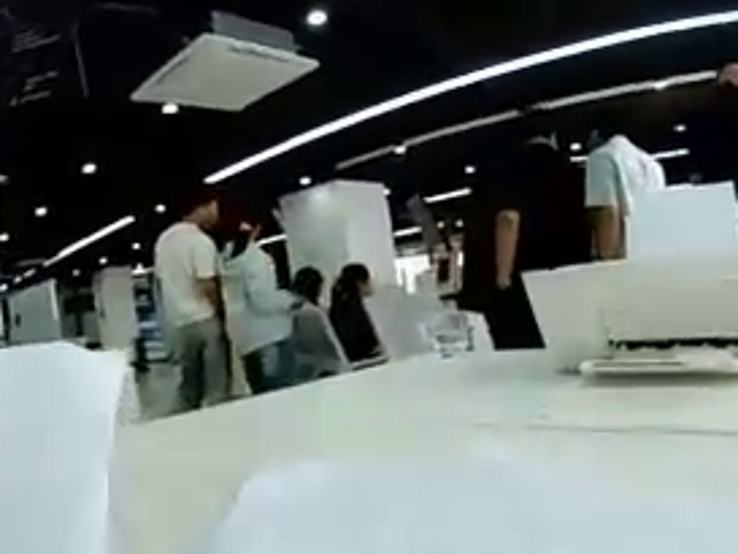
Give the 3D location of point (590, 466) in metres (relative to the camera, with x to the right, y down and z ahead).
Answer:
(0.159, 0.122, 0.360)

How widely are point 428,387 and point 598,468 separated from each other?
439 millimetres

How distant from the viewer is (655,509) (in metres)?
0.271

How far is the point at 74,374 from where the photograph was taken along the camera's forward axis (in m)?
0.331

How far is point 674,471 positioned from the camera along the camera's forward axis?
12.76 inches

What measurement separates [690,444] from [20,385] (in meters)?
0.482

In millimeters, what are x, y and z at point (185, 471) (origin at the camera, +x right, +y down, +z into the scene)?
(-157, 167, 452)

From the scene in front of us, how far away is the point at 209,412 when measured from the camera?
76.9 centimetres

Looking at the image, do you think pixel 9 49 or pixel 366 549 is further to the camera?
pixel 9 49

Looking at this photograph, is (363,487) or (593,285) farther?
(593,285)

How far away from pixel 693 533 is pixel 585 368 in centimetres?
45.5

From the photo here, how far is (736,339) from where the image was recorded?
64.9 centimetres

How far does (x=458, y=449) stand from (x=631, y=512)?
0.626 ft

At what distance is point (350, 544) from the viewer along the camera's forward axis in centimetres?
27.6

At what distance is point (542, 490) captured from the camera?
0.330 meters

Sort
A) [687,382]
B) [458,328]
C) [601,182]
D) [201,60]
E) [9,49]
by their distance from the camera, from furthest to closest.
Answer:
1. [201,60]
2. [601,182]
3. [458,328]
4. [9,49]
5. [687,382]

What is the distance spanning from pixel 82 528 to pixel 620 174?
7.619ft

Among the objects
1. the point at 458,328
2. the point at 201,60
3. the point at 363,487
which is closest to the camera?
the point at 363,487

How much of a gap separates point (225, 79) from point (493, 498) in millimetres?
3489

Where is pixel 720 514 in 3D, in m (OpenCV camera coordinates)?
(0.197, 0.112, 0.245)

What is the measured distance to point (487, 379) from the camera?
0.809 metres

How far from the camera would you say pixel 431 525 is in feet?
0.963

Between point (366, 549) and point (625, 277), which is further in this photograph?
point (625, 277)
